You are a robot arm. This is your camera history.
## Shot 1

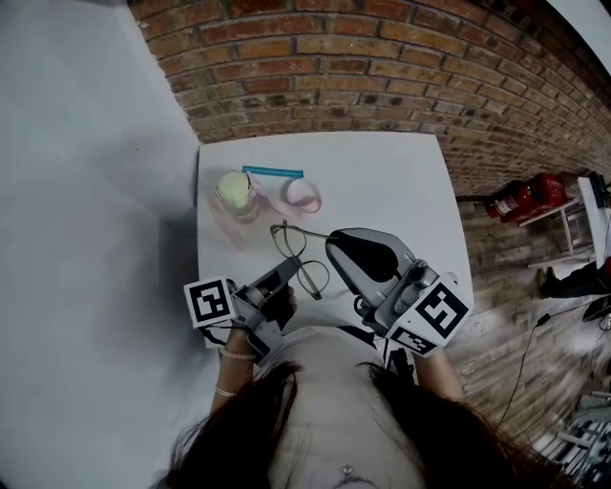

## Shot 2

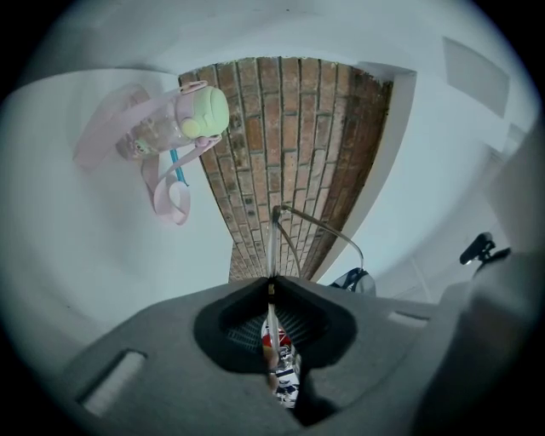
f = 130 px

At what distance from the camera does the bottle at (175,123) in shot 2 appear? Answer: 12.1 cm
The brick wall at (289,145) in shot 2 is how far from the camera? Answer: 42.2 cm
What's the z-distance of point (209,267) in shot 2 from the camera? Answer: 45.4 cm
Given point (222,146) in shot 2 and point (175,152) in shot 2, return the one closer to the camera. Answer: Point (175,152) in shot 2
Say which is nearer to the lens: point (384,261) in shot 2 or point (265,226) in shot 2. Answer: Point (265,226) in shot 2
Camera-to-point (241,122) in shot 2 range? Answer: 35.3 cm
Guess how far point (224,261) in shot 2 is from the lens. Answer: 60.7 cm
